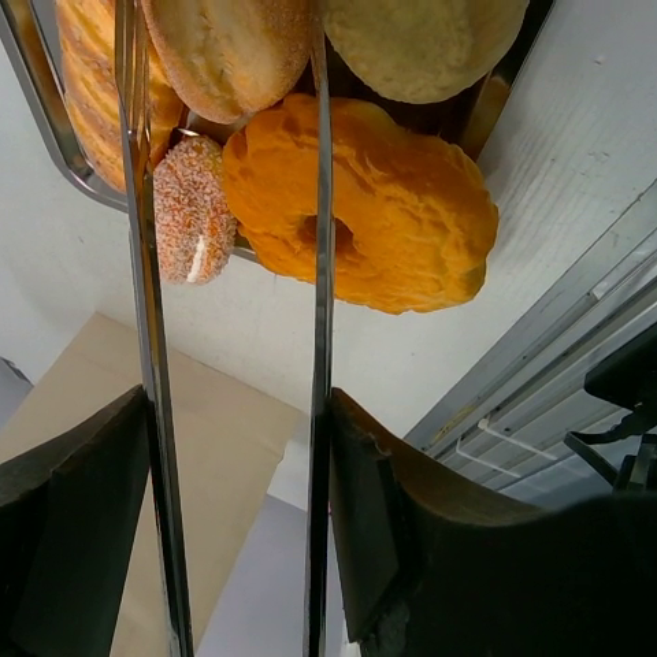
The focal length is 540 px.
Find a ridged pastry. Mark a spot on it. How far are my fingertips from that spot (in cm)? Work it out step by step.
Where the fingertips would meet: at (237, 396), depth ~ 14.9 cm
Ridged pastry: at (234, 55), depth ~ 19.4 cm
Forward = object depth - fingertip depth = 19.4 - 14.9 = 4.5 cm
Right of the fingertips ~ -0.3 cm
Down from the fingertips ~ -11.9 cm
Straight-line distance = sqrt(forward**2 + right**2 + down**2) = sqrt(4.5**2 + (-0.3)**2 + (-11.9)**2) = 12.7 cm
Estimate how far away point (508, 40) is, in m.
0.169
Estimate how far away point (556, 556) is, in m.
0.040
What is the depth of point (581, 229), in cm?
24.9
